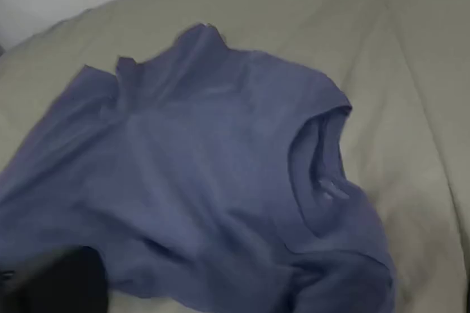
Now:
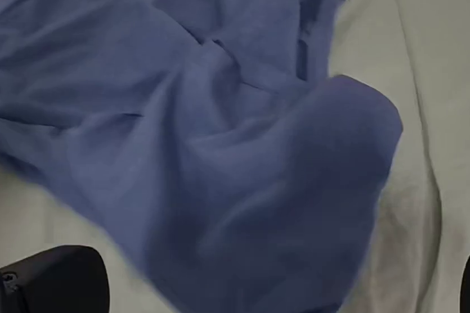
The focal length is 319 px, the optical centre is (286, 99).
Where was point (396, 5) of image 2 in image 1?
[417, 95]
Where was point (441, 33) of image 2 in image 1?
[468, 118]
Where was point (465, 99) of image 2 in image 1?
out of view
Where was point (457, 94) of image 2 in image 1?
out of view
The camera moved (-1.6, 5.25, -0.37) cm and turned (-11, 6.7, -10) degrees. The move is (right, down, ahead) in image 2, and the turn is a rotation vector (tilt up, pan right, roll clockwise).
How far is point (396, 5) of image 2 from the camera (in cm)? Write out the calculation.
In image 1: (417, 95)
Lens distortion: too large to triangulate
Depth: about 29.9 cm
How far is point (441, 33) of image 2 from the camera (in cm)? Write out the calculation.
In image 1: (468, 118)
Lens distortion: too large to triangulate
Depth: about 27.2 cm
